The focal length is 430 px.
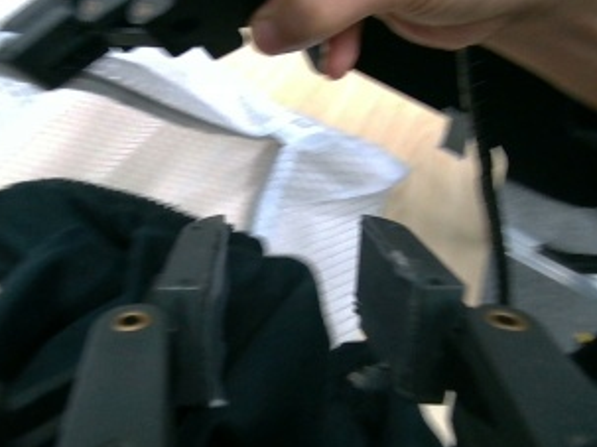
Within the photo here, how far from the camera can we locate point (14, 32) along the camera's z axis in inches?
5.83

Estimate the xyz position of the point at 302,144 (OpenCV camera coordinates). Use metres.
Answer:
(0.002, -0.053, 0.288)

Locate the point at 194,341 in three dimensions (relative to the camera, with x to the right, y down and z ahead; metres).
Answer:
(-0.018, 0.020, 0.071)

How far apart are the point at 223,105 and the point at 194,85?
0.94 inches

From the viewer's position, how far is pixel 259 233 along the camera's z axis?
0.253 meters

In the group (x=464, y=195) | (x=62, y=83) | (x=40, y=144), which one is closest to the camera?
(x=62, y=83)

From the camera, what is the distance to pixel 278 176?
11.01 inches

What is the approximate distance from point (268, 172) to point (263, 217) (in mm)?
35

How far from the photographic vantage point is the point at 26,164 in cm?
23.7

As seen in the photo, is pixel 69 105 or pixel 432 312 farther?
pixel 69 105

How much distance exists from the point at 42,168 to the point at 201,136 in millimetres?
100

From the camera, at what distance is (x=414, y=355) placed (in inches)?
3.03

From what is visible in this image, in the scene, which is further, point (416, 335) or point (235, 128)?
point (235, 128)

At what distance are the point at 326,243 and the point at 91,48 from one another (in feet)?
0.565

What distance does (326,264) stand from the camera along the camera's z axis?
265 millimetres

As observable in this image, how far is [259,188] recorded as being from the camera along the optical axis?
0.889ft

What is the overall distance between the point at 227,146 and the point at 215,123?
19mm

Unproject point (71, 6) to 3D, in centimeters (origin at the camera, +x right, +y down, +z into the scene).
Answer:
(-7.9, -7.6, 14.2)

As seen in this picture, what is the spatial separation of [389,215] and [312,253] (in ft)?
0.222

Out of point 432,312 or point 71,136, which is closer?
point 432,312

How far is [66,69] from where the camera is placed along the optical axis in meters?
0.155

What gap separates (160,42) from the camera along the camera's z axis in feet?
0.474

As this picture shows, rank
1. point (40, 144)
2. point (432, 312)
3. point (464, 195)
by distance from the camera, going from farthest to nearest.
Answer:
point (464, 195) → point (40, 144) → point (432, 312)
